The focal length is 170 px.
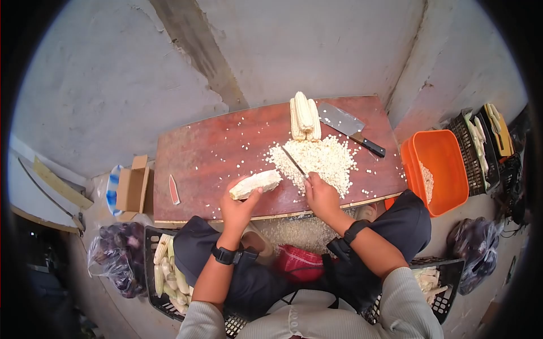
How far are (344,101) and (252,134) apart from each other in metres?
0.378

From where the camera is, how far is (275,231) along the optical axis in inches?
29.95

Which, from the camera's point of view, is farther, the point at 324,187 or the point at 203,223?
the point at 203,223

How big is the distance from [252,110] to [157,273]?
0.866m

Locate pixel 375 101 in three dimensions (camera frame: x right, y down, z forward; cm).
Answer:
(42.4, -28.2, 57.4)

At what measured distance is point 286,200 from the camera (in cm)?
52.6

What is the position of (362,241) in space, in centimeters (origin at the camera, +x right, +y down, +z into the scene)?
(19.6, 15.4, 31.5)

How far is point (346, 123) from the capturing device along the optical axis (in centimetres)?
55.0

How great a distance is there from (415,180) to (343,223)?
0.337 metres

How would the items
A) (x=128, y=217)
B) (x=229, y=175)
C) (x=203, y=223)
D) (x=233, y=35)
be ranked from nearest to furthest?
(x=233, y=35) < (x=203, y=223) < (x=229, y=175) < (x=128, y=217)

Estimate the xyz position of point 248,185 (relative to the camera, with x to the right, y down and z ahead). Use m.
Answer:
(-0.047, 0.030, 0.352)

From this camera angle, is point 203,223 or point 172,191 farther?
point 172,191

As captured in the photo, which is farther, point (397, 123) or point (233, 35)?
point (397, 123)

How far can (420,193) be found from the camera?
40.3cm

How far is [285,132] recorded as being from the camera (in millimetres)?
575

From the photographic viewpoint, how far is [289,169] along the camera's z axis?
1.755 feet

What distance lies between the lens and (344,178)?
0.510 m

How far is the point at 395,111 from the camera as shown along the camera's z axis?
58.1 cm

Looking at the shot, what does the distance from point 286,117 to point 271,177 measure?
0.269 metres

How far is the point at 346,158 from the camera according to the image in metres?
0.525

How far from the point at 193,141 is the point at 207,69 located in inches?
11.33

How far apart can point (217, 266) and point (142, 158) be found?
81.8 centimetres

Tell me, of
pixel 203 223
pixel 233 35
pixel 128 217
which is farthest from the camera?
pixel 128 217
